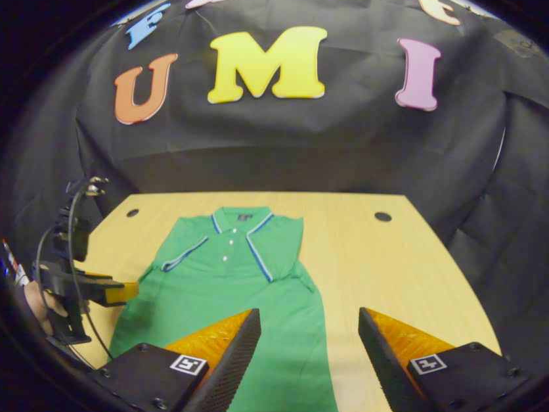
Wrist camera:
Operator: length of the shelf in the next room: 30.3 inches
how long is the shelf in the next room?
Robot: the shelf in the next room is 30.3 inches long.
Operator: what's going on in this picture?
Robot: a short-sleeved top is laid out on a light wooden table in front of a gripper, with colorful letters on a black backdrop behind it.
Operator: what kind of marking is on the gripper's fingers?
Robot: small black and white square tags
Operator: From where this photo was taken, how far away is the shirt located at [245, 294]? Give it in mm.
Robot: 341 mm
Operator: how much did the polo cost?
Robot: can't tell from the photo
